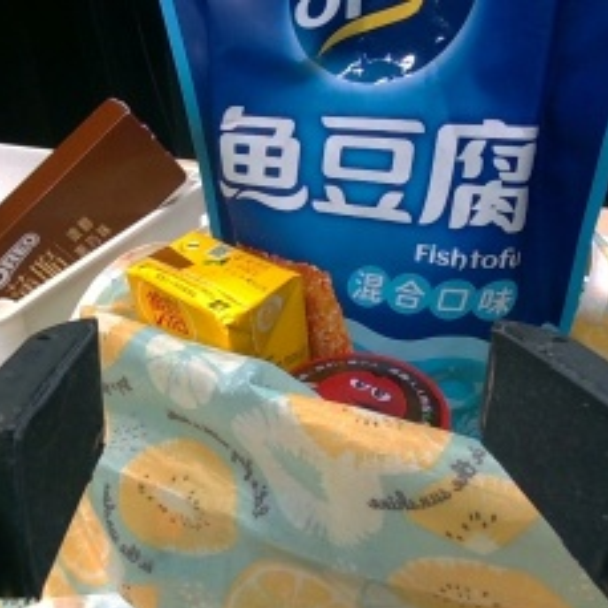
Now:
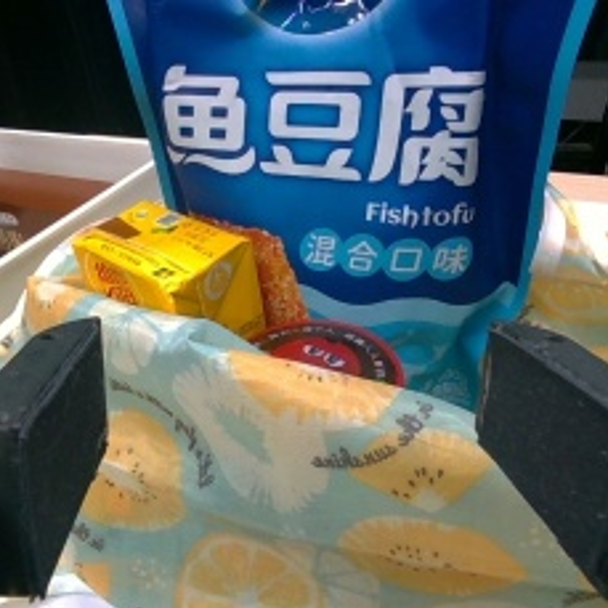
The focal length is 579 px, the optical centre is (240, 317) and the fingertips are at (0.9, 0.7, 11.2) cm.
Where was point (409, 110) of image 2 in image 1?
[461, 158]
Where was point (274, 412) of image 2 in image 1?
[333, 455]
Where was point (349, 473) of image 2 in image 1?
[404, 515]
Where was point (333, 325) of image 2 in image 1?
[378, 359]
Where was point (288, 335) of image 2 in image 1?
[333, 368]
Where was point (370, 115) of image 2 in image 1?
[423, 161]
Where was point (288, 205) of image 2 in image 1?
[338, 243]
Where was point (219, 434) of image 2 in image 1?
[276, 469]
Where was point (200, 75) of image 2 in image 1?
[257, 116]
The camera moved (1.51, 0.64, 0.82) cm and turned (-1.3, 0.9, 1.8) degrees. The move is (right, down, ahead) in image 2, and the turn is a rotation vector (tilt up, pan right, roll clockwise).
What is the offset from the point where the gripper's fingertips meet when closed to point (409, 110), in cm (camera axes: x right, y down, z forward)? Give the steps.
Match in image 1: (461, 158)
Lens distortion: small
Without the rotation = (461, 158) rotated by (1.3, -0.9, -1.8) degrees = (447, 138)
Parallax in x = 447 - 409 = 38 px
Pixels from centre = 447 - 240 = 207 px
Depth = (focal length * move right - pixels from centre * move ahead) / parallax = (579 * 1.51 - 207 * 0.82) / 38 = (874.29 - 169.74) / 38 = 704.55 / 38 = 18.5 cm
Right of the camera = (x - centre x) * depth / focal length = (409 - 240) * 18.5 / 579 = 5.4 cm
Down from the camera = (y - centre y) * depth / focal length = (110 - 317) * 18.5 / 579 = -6.6 cm
Offset = (right, down, depth) - fingertips = (5.4, -6.6, 18.5) - (0.9, 0.7, 11.2) = (4.5, -7.3, 7.3) cm
Would closing now pinch that exact spot? no
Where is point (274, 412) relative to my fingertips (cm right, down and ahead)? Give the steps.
Match in image 1: (333, 455)
Lens distortion: small
Without the rotation = (333, 455) rotated by (1.3, -0.9, -1.8) degrees = (327, 438)
Parallax in x = 327 - 274 = 53 px
Pixels from centre = 327 - 240 = 87 px
Depth = (focal length * move right - pixels from centre * move ahead) / parallax = (579 * 1.51 - 87 * 0.82) / 53 = (874.29 - 71.34) / 53 = 802.95 / 53 = 15.2 cm
Right of the camera = (x - centre x) * depth / focal length = (274 - 240) * 15.2 / 579 = 0.9 cm
Down from the camera = (y - centre y) * depth / focal length = (412 - 317) * 15.2 / 579 = 2.5 cm
Offset = (right, down, depth) - fingertips = (0.9, 2.5, 15.2) - (0.9, 0.7, 11.2) = (0.0, 1.8, 4.0) cm
Would closing now pinch that exact spot? no
